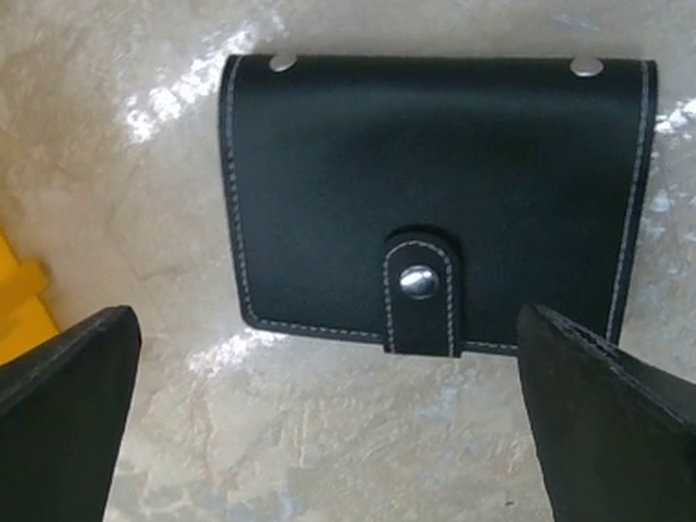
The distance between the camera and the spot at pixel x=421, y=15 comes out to 18 cm.
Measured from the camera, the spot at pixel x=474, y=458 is 23 cm away.
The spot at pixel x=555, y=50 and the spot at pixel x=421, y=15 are 3 cm apart.
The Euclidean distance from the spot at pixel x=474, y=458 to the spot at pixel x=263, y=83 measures 14 cm.
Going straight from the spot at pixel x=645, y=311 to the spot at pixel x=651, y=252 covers 2 cm.
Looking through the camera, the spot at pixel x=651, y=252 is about 19 cm away.
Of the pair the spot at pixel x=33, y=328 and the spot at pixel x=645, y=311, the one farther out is the spot at pixel x=33, y=328.
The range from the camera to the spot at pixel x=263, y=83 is 18 cm.
